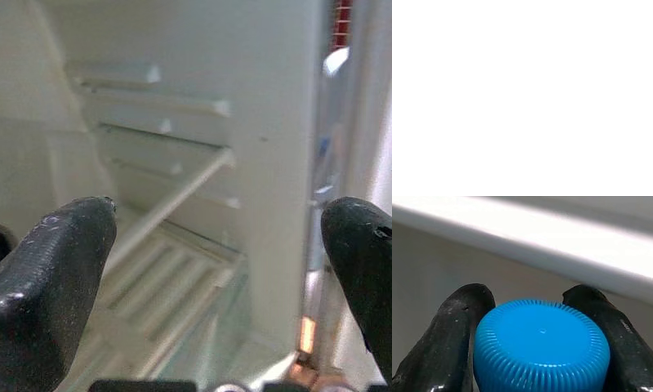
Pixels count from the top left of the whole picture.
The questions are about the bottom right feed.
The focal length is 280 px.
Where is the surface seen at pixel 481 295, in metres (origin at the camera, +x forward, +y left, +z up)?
(0.087, 0.013, -0.001)

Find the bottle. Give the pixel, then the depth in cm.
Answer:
(541, 372), 5.9 cm

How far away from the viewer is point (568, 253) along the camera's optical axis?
0.071m

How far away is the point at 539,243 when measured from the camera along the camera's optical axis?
74 millimetres

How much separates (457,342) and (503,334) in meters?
0.011

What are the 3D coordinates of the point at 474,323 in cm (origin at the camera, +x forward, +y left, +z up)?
(7.3, 1.3, -0.8)

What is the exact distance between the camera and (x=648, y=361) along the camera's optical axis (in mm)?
64

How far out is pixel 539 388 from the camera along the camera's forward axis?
5.8 centimetres

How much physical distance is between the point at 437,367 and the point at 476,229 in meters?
0.041

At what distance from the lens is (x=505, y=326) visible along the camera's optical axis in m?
0.070

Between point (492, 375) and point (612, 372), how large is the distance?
2.6 cm

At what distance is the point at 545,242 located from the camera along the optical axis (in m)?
0.075

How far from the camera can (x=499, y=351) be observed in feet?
0.207

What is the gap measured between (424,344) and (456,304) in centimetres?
1.7

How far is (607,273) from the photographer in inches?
2.61
